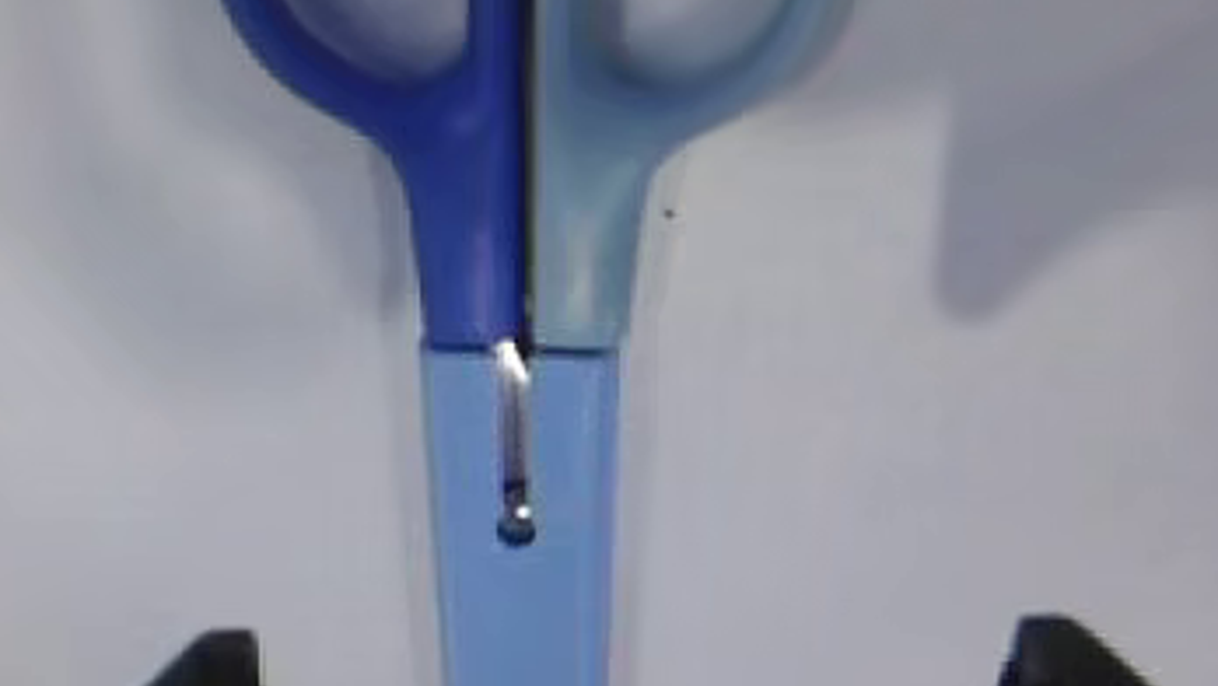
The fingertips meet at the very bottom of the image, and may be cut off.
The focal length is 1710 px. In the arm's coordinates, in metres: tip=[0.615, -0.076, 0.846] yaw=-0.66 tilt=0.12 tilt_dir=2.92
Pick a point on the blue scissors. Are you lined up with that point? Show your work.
Blue scissors: at (519, 239)
Going straight down, the gripper lands at: (666, 353)
Gap right in the image ≈ -0.013 m
Gap up in the image ≈ 0.014 m
Image right, in the arm's axes = (cos(yaw), sin(yaw)) = (cos(-0.66), sin(-0.66)) = (0.790, -0.613)
Image up, in the arm's axes = (-sin(yaw), cos(yaw)) = (0.613, 0.790)
Move = gap right * image right + gap up * image up = -0.013 * (0.790, -0.613) + 0.014 * (0.613, 0.790) = (-0.002, 0.019) m
New position = tip + move = (0.615, -0.076) + (-0.002, 0.019) = (0.613, -0.057) m
Distance to move = sqrt((-0.002)^2 + 0.019^2) = 0.019 m
Lined up (within 0.02 m)? 0.019 < 0.02, so yes
